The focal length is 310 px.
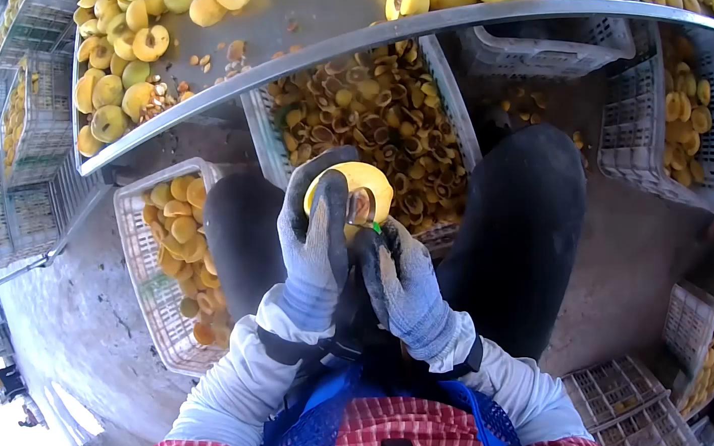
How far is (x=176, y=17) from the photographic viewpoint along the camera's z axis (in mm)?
380

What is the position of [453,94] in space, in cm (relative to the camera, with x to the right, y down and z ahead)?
(15.2, -19.5, 43.2)

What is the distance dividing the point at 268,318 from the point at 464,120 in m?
0.385

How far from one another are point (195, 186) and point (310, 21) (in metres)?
0.446

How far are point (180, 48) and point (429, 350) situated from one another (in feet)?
1.780

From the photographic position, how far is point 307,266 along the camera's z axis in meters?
0.237

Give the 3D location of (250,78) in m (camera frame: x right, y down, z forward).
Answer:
(-0.119, -0.163, 0.309)

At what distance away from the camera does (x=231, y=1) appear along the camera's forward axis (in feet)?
1.096

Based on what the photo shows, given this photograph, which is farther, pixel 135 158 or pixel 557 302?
pixel 135 158

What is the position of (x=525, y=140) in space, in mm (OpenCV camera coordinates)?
(169, -79, 266)

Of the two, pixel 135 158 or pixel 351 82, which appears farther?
pixel 135 158

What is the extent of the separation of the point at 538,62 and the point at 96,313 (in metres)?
2.068

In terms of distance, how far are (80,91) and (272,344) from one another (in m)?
0.544

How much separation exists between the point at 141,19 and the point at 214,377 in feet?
1.837

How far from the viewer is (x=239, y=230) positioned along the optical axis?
1.280ft

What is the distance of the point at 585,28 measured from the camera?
1.515 ft

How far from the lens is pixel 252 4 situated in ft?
1.156

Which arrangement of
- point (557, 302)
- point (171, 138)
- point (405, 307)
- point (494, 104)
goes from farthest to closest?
point (171, 138) > point (494, 104) > point (557, 302) > point (405, 307)

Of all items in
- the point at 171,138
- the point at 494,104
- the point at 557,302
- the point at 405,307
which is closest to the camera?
the point at 405,307

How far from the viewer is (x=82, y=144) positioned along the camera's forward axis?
1.270 ft

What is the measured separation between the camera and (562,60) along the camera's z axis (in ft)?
1.530

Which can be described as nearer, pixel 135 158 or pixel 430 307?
pixel 430 307

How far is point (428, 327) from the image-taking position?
0.828 feet
